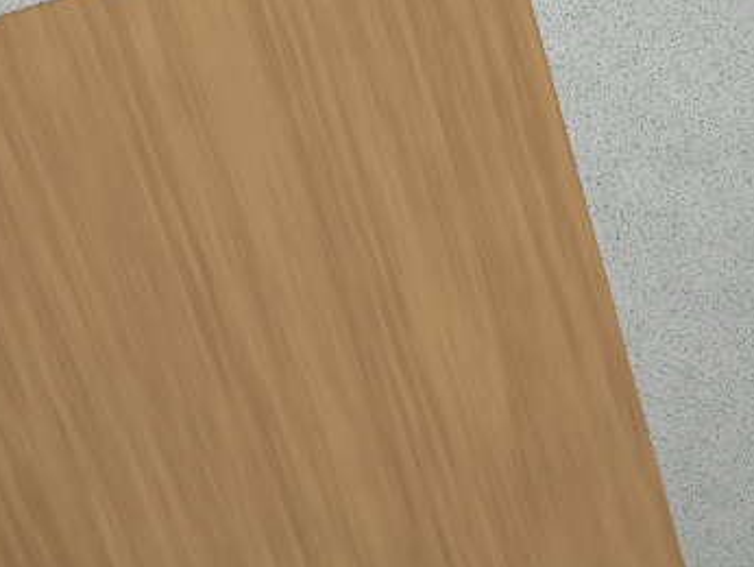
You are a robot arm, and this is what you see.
Tool tip moves 4 inches along its heading. Still short of pixel (14,27) afterwards? True or false?
Answer: true
Please say if pixel (14,27) is on the left or right of the tool.
Answer: left
In the gripper's frame of reference, is pixel (14,27) up or down from the jaws' axis, and how much?
Answer: up by 0.2 inches
